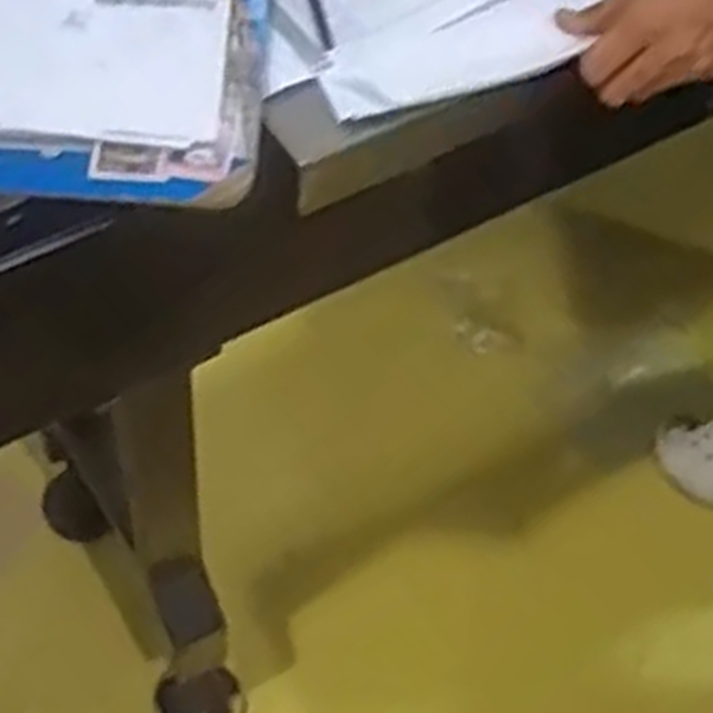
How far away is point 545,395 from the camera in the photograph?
181.5cm

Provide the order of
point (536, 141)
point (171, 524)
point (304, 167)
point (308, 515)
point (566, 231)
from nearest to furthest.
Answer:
point (304, 167) → point (536, 141) → point (171, 524) → point (308, 515) → point (566, 231)

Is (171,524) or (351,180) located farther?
(171,524)

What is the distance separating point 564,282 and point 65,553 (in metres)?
0.839

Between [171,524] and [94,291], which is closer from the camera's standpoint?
[94,291]

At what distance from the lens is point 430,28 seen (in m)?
0.840

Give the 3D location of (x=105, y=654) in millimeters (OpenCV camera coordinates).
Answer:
(-308, 365, 1521)

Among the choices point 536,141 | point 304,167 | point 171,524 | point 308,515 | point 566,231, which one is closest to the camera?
point 304,167

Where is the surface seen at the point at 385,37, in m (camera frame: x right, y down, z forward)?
(0.019, -0.214, 0.834)

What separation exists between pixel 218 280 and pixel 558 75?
275 millimetres

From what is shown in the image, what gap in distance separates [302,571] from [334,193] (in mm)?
922

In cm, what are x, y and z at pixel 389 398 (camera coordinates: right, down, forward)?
(4.6, 5.9, 179.2)

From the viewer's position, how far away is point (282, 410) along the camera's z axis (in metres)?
1.772

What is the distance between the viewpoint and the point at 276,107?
31.08 inches

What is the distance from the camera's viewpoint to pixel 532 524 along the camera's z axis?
1.722 meters

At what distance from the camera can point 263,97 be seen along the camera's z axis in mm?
790

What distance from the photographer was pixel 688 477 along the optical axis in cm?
173.3

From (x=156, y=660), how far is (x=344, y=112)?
922 millimetres

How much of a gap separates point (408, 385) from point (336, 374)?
105 millimetres

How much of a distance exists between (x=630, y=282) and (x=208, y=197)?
1.258 m

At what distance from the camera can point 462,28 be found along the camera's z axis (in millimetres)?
840

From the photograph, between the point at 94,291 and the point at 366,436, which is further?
the point at 366,436

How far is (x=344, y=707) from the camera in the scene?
153.2 centimetres
